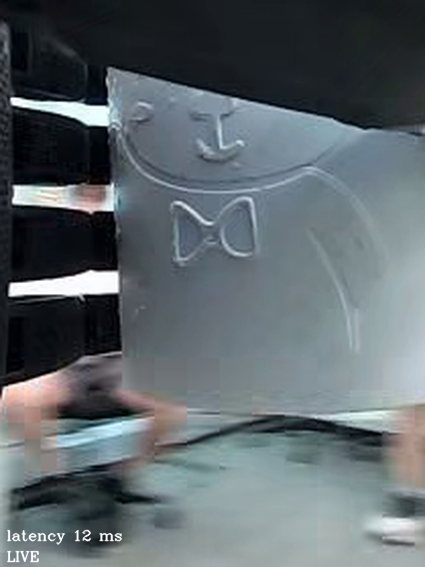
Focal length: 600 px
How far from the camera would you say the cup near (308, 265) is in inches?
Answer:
3.7
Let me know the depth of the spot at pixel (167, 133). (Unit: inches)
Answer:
3.9
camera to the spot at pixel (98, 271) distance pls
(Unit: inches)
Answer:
4.9
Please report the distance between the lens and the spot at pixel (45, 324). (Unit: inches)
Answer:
4.7
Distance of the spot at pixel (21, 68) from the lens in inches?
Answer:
4.0
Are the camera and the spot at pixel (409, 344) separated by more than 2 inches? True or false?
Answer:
true
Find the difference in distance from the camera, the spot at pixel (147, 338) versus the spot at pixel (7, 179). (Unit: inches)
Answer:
1.1
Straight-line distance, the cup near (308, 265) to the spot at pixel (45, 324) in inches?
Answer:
2.1
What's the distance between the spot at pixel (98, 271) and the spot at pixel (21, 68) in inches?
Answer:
1.7
